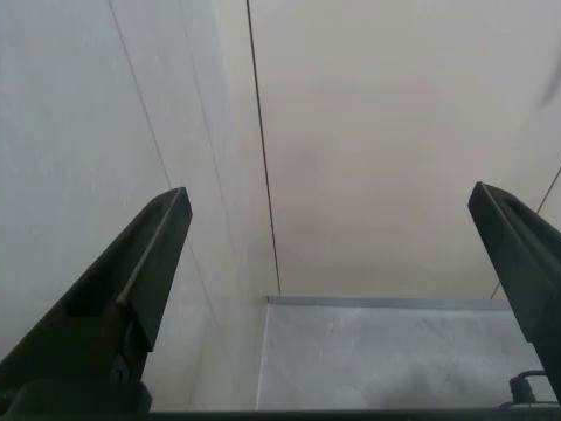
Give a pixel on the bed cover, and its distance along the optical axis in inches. no bed cover in view
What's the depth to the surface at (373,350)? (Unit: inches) 29.7
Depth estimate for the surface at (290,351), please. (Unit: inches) 30.1
